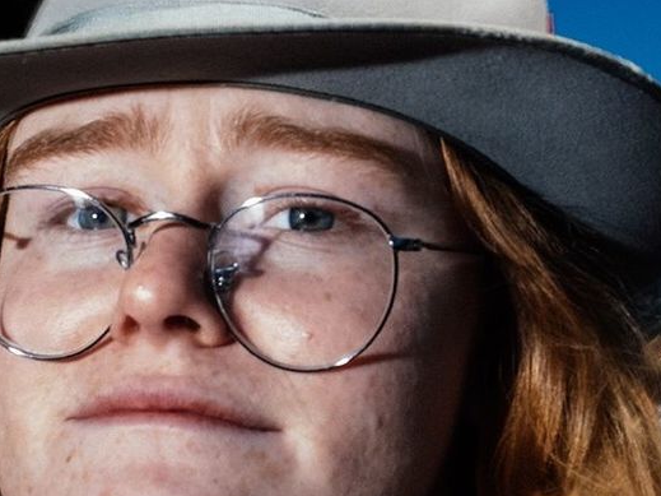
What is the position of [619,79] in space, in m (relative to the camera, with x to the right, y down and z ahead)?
(0.28, -0.16, 1.12)

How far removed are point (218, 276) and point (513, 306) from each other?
41 cm

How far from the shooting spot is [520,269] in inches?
48.8

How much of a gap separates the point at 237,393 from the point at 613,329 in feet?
1.90

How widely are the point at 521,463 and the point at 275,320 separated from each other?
0.45 m

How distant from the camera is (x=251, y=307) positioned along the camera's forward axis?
3.35ft

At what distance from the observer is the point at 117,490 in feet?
3.15

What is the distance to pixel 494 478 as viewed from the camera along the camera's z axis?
1.34 m

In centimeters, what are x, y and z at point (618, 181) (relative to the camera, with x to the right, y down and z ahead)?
(31, -7, 126)

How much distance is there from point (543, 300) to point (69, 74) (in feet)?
1.78

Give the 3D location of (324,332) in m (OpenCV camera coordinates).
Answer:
(-0.01, 0.07, 1.02)

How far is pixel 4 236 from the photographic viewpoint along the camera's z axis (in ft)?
3.84

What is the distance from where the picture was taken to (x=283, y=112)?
3.51 feet

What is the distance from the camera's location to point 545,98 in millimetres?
1150

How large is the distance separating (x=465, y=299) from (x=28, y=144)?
45 centimetres

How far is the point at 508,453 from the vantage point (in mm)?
1328

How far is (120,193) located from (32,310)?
13cm

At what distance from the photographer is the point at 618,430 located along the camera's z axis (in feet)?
4.45
